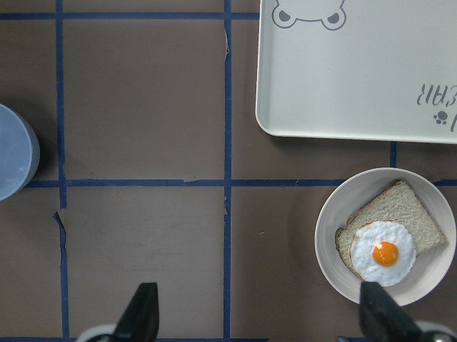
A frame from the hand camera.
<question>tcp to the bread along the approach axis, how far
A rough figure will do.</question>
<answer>~30 cm</answer>
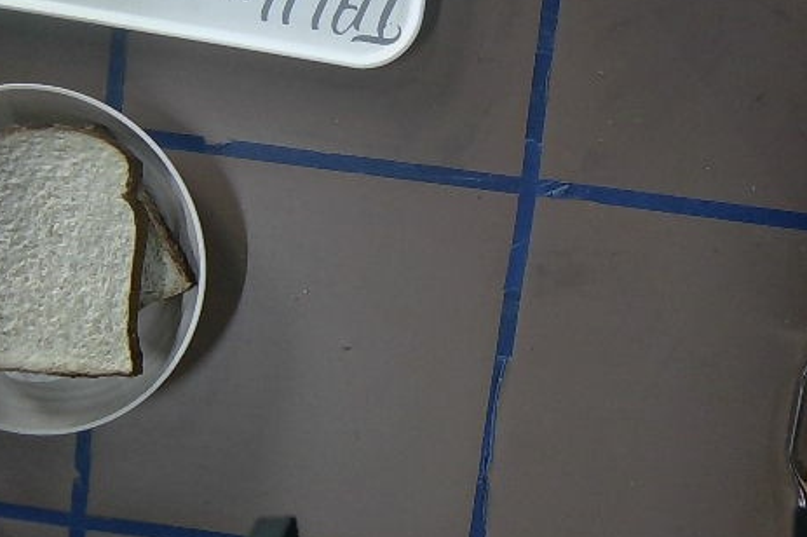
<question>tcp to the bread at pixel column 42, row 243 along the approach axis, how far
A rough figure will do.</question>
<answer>~28 cm</answer>
